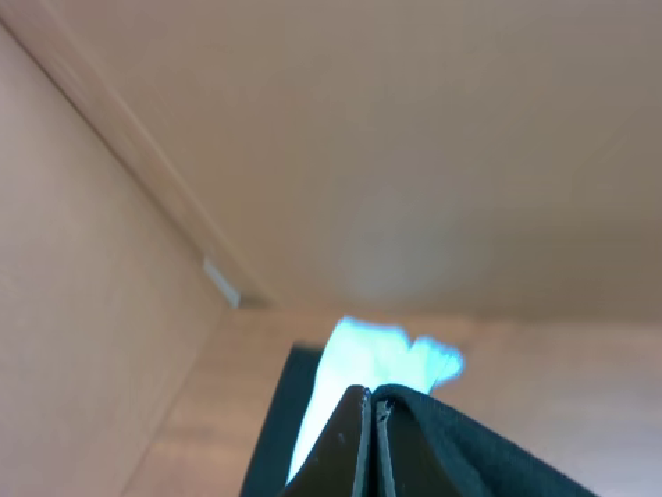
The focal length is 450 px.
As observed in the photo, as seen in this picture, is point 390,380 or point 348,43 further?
point 390,380

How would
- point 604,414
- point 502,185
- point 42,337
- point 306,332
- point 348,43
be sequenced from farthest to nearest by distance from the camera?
point 306,332 > point 42,337 > point 604,414 > point 502,185 > point 348,43

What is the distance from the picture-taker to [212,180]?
2.219ft

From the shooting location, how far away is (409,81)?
463 mm

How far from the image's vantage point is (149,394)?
0.792 m

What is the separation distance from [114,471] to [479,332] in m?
0.621

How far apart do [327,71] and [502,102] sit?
18.6cm

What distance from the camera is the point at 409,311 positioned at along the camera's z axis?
2.622 ft

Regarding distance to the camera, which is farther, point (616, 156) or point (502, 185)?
point (502, 185)

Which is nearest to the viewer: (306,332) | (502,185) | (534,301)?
(502,185)

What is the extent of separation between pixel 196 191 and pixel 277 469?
0.428m

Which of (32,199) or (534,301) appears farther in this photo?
(534,301)

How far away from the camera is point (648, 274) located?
574 mm

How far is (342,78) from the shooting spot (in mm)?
482

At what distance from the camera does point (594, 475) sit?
532 millimetres

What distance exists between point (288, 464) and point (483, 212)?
17.80 inches

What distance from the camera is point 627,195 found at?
1.612 ft

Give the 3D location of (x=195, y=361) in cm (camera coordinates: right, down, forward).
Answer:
(-25.5, 21.4, 88.7)

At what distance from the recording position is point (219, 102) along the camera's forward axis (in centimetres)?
55.7

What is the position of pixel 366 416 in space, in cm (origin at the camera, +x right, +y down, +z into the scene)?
(0.6, 3.0, 7.9)

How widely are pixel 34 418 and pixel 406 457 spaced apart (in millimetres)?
716

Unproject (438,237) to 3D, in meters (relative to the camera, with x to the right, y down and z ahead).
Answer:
(0.154, -0.016, 0.632)

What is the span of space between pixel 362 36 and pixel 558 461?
0.564m
